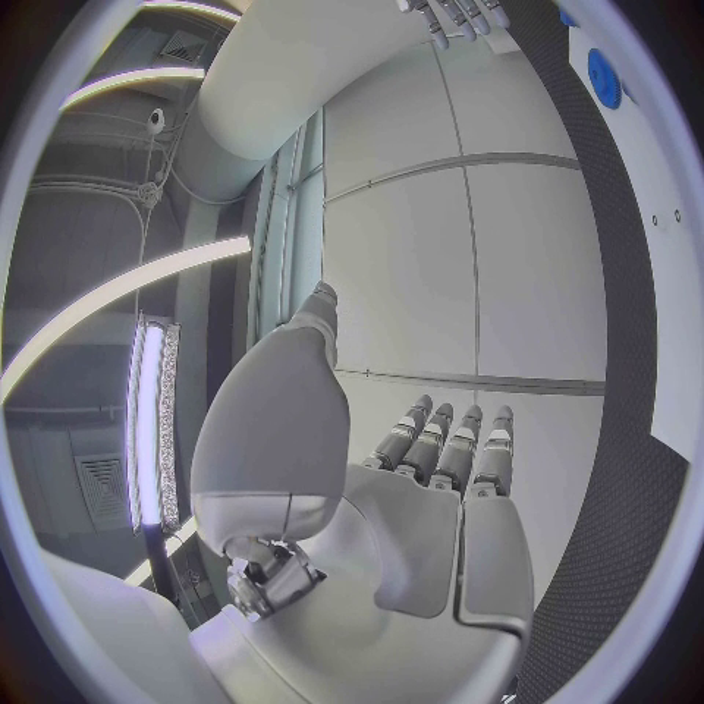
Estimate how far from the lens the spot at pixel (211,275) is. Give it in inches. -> 63.7 inches
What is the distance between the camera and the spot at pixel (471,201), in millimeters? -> 708 millimeters
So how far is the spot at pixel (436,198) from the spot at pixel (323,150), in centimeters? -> 97.2 centimeters
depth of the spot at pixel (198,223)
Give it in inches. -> 58.3 inches
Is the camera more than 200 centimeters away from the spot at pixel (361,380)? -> no
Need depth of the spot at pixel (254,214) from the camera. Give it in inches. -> 63.8 inches
